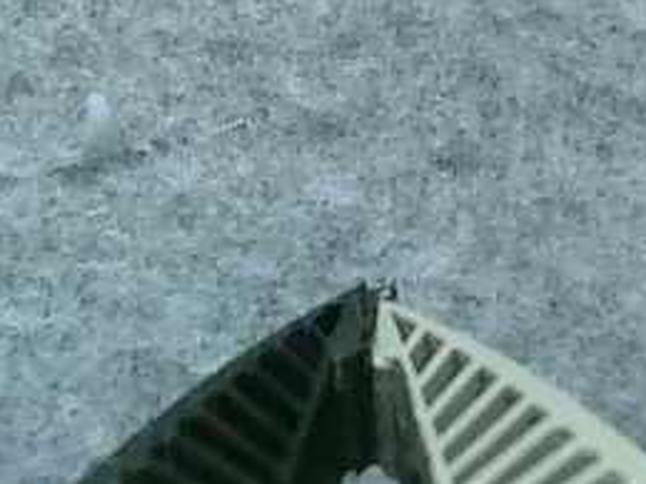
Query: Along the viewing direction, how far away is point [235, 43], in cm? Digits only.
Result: 14.2
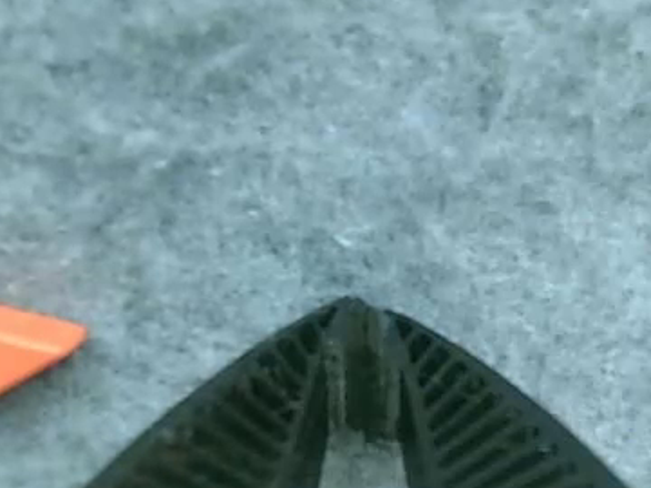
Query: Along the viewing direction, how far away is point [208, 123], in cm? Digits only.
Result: 11.3
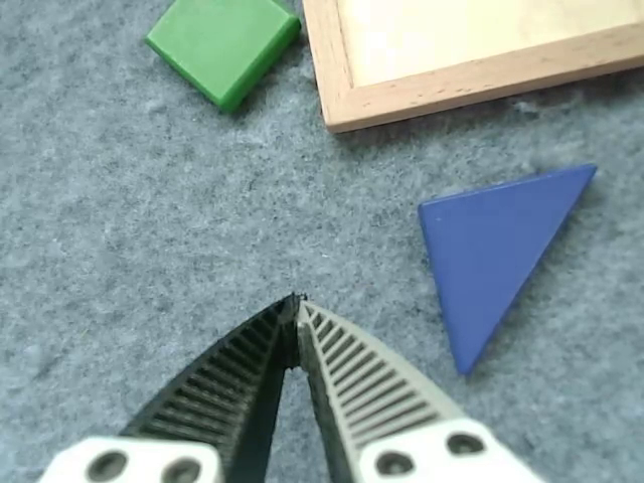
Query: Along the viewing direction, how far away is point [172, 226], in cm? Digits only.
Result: 14.3
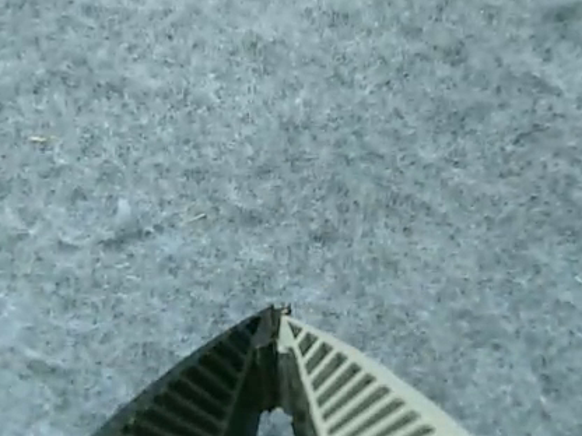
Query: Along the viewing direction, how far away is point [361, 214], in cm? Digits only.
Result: 13.6
